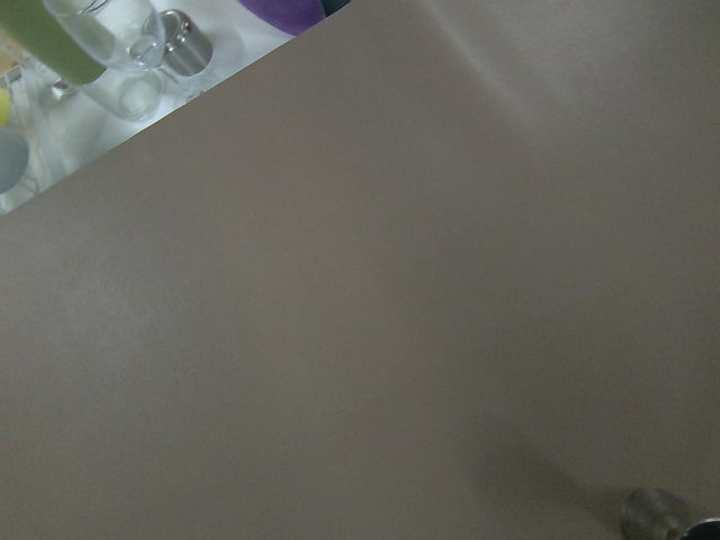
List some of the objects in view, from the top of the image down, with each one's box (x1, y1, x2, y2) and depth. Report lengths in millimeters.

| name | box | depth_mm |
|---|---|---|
| grey round object | [160, 9, 213, 76] | 591 |
| yellow object | [0, 88, 10, 125] | 582 |
| grey round object | [0, 127, 29, 194] | 546 |
| grey round object | [621, 488, 690, 540] | 321 |

